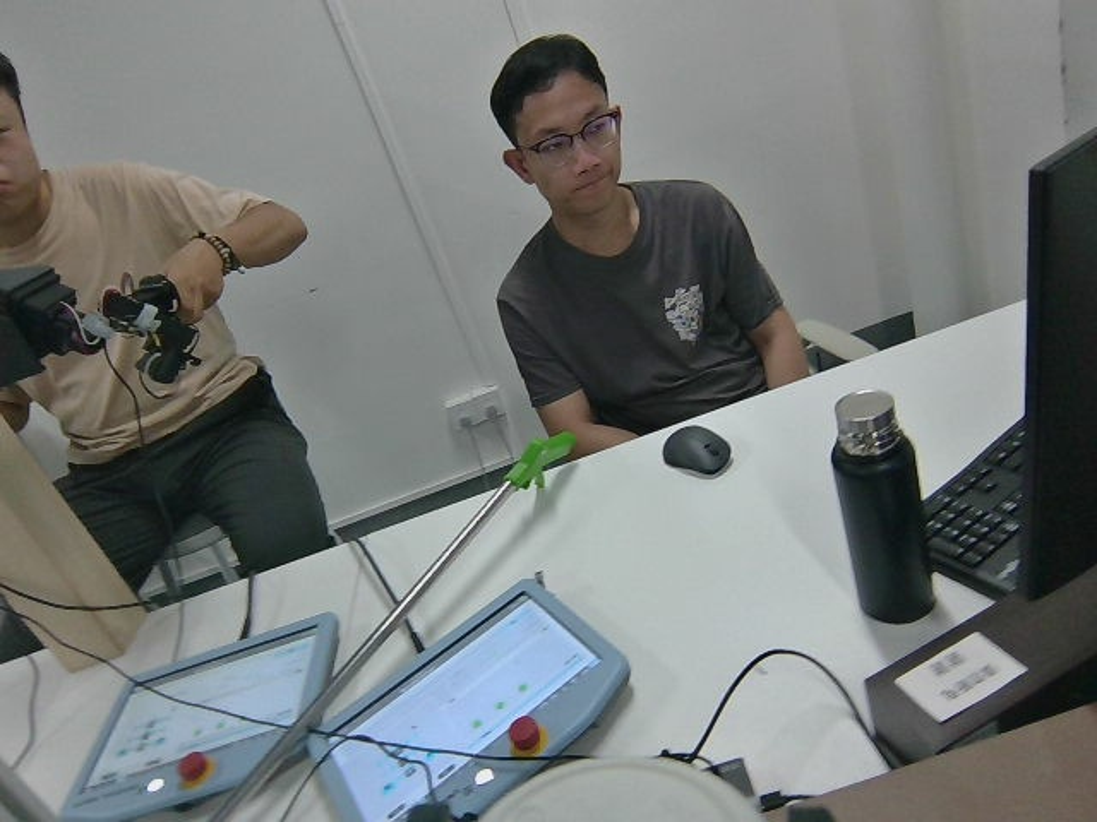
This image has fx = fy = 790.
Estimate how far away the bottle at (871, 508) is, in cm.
65.8
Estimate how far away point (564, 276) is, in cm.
134.8
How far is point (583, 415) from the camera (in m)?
1.372
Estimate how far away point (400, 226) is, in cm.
221.2
